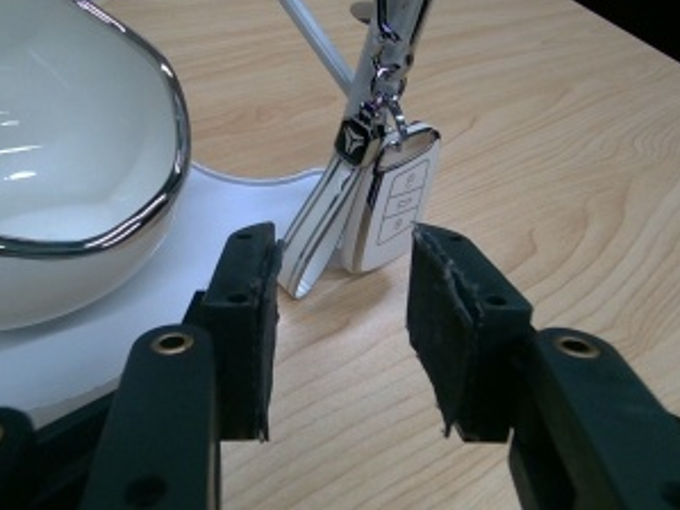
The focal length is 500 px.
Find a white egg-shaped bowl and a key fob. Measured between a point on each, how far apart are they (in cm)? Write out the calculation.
White egg-shaped bowl: at (3, 117), depth ≈ 20.9 cm
Key fob: at (387, 208), depth ≈ 21.1 cm
Gap in the image plane ≈ 16.8 cm
Depth gap = 21.1 - 20.9 = 0.2 cm
Straight-line distance = √(gap in the image plane² + depth gap²) = √(16.8² + 0.2²) = 16.8 cm
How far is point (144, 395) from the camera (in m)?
0.06
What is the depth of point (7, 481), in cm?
5.0
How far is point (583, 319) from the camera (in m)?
0.26
